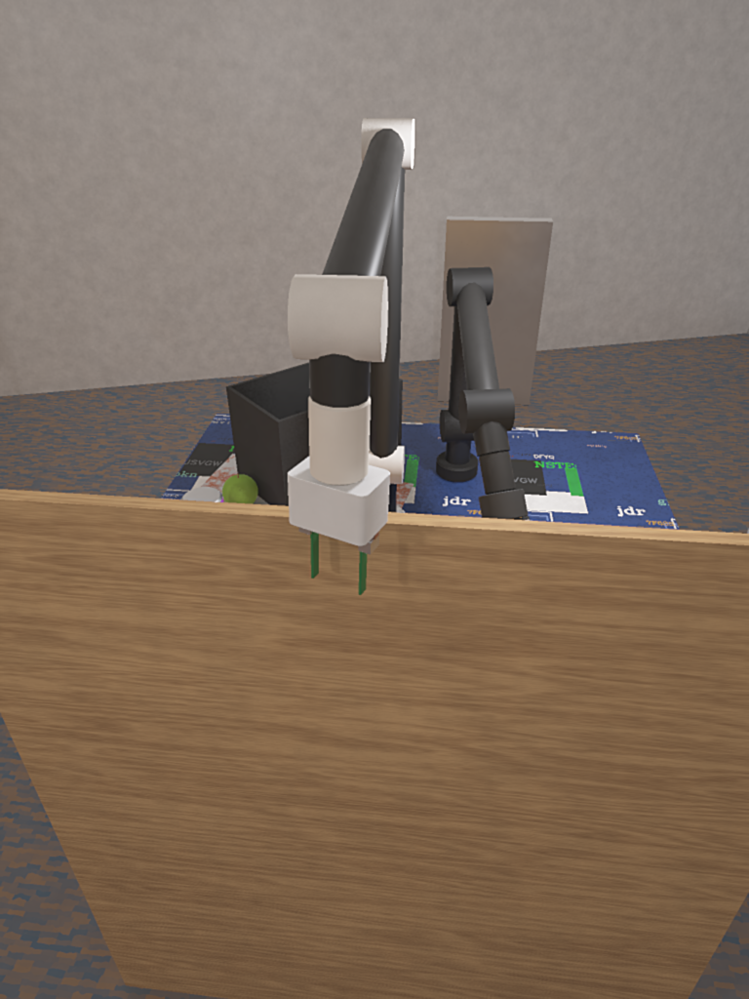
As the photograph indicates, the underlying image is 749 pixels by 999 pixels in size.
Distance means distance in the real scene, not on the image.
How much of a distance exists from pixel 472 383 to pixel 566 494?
44.9 cm

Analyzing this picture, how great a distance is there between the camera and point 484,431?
3.615 ft

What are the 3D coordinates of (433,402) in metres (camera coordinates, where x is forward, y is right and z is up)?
(3.777, 0.322, 0.529)

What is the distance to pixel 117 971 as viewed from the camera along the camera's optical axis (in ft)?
4.86

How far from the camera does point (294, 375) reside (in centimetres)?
148.8

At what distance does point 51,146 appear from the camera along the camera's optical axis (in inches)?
128.91

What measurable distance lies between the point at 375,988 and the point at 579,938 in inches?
17.47

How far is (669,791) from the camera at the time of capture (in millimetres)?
909

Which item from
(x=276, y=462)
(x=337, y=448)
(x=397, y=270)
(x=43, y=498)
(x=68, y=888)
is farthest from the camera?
(x=68, y=888)

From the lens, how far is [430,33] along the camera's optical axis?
10.944 feet

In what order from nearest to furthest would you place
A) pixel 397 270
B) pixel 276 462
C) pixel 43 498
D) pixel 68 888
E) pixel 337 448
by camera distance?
pixel 337 448 → pixel 43 498 → pixel 397 270 → pixel 276 462 → pixel 68 888

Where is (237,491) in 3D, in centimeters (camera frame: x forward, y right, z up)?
(138.6, -27.4, 1.7)

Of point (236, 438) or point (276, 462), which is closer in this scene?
point (276, 462)

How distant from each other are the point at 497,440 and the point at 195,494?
1.837 feet

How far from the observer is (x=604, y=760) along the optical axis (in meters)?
0.89

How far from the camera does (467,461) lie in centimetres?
151.0

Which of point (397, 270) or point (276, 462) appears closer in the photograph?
point (397, 270)

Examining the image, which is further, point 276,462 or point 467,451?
point 467,451

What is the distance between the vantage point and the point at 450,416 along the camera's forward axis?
4.752ft

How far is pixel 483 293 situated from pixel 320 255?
8.978 ft

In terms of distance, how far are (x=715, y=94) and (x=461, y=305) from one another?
3531 millimetres

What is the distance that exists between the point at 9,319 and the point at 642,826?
3809mm

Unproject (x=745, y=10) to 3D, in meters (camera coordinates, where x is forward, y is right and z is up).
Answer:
(3.560, 1.907, 2.514)
